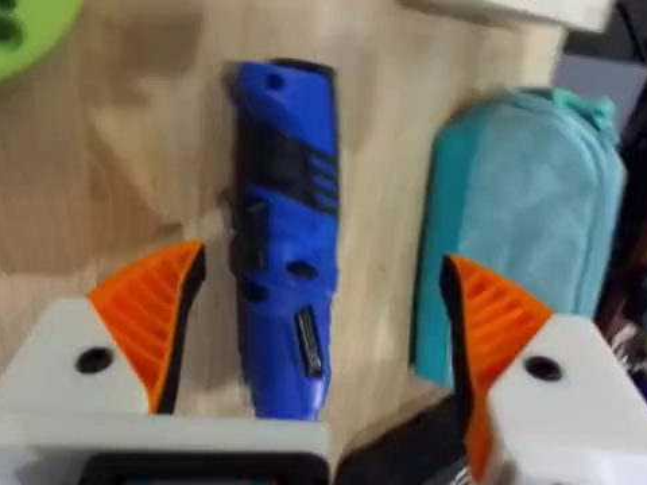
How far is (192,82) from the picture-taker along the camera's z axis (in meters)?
0.193

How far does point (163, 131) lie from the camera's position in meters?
0.194

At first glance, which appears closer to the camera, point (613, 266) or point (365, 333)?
point (365, 333)

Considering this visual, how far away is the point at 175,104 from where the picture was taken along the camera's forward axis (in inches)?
7.58

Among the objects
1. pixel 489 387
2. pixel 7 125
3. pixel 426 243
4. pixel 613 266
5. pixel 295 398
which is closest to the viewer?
pixel 489 387

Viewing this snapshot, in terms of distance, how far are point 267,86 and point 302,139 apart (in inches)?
0.95

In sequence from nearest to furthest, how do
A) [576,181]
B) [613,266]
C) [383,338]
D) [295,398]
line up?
1. [295,398]
2. [576,181]
3. [383,338]
4. [613,266]

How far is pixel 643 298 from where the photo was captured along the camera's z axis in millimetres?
1038

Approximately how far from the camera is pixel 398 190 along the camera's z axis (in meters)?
0.302

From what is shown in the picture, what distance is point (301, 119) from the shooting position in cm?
18.7

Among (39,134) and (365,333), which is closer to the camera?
(39,134)

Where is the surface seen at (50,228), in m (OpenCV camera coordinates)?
(-0.103, -0.005, 0.183)

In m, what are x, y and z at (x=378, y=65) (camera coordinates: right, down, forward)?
(0.027, -0.090, 0.249)

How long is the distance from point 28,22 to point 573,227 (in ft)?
0.882

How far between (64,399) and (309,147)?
0.406ft

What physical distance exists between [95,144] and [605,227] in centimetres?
26.0

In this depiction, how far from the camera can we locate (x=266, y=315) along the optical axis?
22.0cm

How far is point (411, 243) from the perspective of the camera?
13.11 inches

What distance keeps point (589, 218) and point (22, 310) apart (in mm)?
279

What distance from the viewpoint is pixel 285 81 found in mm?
179

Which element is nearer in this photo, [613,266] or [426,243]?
[426,243]

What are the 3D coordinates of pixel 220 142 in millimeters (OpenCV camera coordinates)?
(-45, -44, 212)

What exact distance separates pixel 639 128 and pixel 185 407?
5.962 ft
